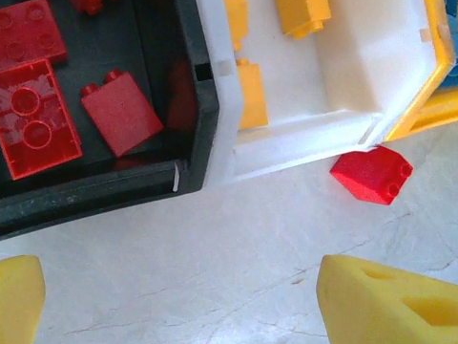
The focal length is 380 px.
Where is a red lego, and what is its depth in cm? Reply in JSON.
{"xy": [375, 175], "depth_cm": 24.1}
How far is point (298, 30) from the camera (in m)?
0.247
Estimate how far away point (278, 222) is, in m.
0.249
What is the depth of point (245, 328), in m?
0.240
